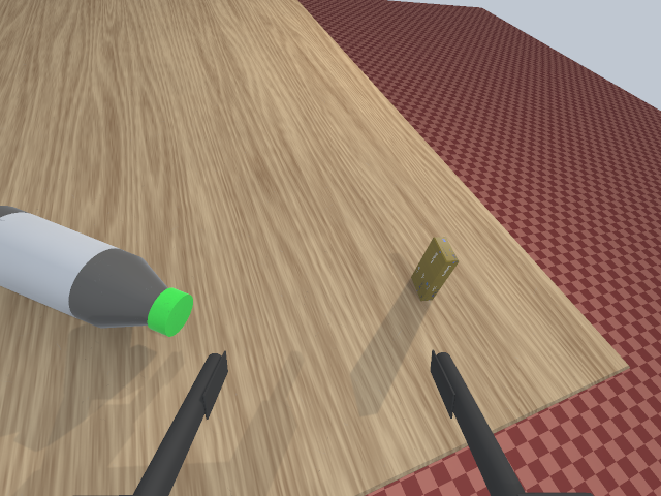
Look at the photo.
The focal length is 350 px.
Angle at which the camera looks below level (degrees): 48
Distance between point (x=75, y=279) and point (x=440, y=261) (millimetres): 250
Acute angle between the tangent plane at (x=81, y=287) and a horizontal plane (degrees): 38
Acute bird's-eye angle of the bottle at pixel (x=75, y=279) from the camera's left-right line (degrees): 19
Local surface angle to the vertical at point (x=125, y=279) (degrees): 66
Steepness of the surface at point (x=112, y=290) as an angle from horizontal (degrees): 36
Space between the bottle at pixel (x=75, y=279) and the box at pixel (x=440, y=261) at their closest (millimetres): 185
